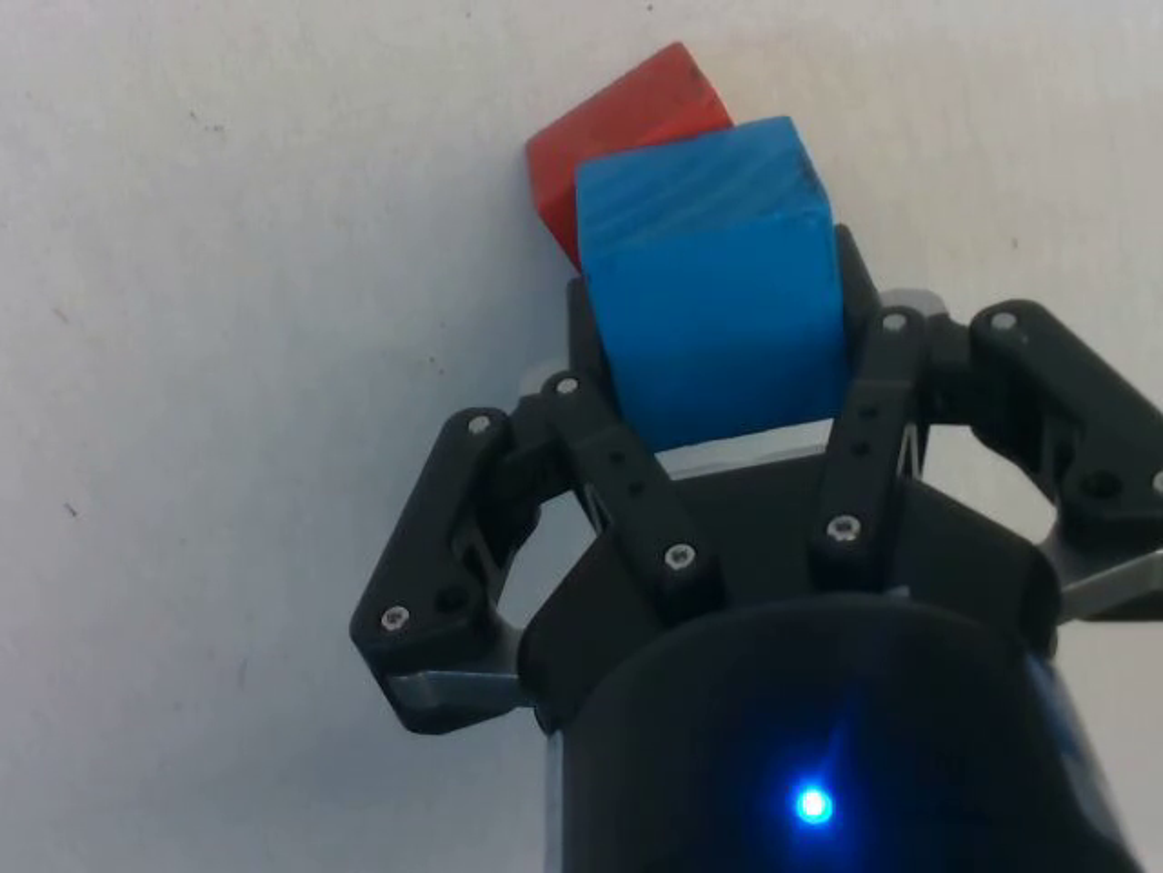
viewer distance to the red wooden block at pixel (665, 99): 260mm.
